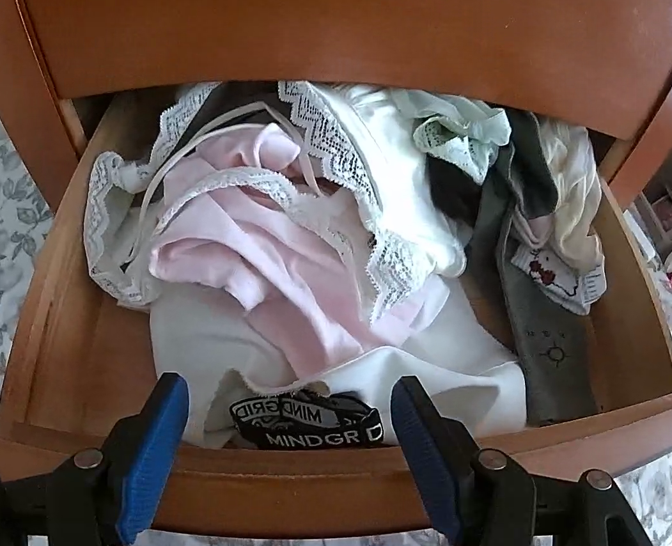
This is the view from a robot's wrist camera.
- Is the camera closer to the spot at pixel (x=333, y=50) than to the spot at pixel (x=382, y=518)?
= No
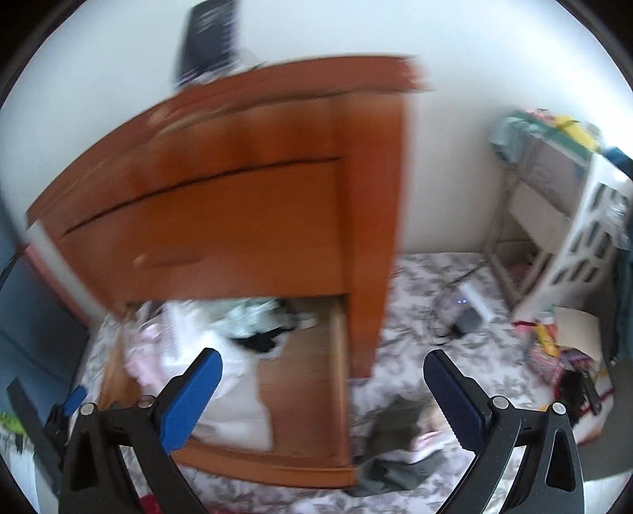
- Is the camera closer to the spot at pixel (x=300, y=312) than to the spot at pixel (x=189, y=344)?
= No
